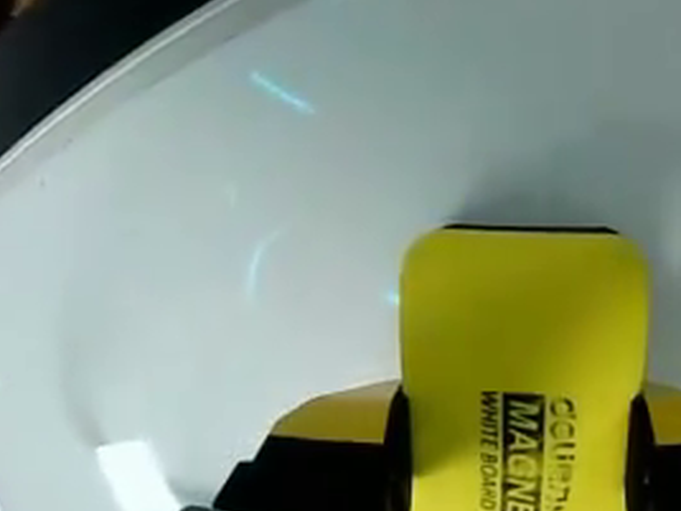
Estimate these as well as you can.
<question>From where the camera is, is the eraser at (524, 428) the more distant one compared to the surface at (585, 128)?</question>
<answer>no</answer>
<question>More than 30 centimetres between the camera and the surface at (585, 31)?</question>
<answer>no</answer>
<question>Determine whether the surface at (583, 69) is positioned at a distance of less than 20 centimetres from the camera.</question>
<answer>yes</answer>
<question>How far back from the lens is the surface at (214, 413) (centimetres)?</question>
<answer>17</answer>
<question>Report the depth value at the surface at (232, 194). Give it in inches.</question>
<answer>6</answer>
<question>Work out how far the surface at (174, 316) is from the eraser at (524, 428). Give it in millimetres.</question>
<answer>116</answer>
